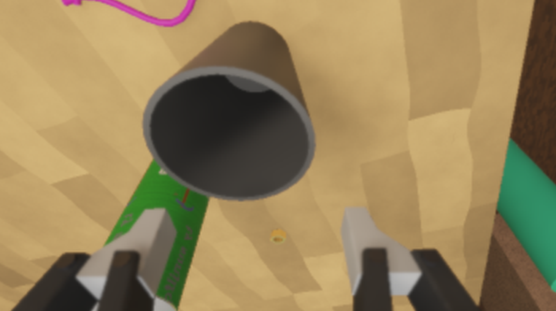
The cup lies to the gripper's left.
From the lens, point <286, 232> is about 13.1in away.
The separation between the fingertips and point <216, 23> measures 5.5in.
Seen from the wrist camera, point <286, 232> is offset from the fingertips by 0.4in right.
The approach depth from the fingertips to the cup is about 3.8in.
